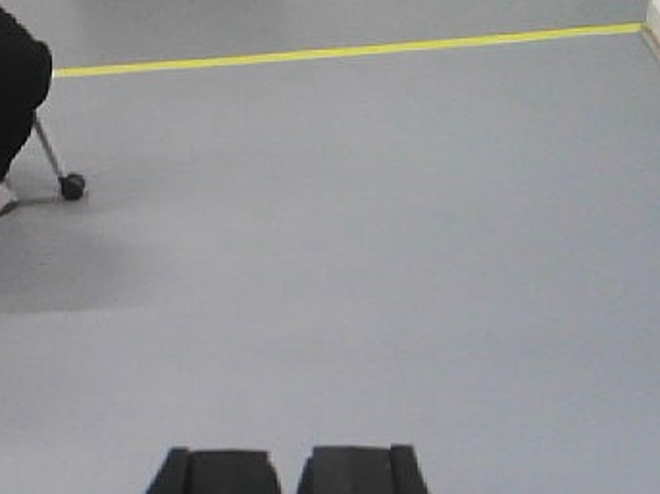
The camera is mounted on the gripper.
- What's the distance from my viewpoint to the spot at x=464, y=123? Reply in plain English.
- 7.1 feet, roughly.
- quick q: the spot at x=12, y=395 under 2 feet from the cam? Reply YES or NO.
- NO
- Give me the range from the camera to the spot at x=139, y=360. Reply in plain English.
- Maybe 5.1 feet.
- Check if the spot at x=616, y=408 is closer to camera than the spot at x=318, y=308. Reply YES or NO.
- YES
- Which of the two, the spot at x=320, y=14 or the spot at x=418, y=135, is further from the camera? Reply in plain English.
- I think the spot at x=320, y=14.
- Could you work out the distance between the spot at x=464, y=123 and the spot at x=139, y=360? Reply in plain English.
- I get 3.2 feet.
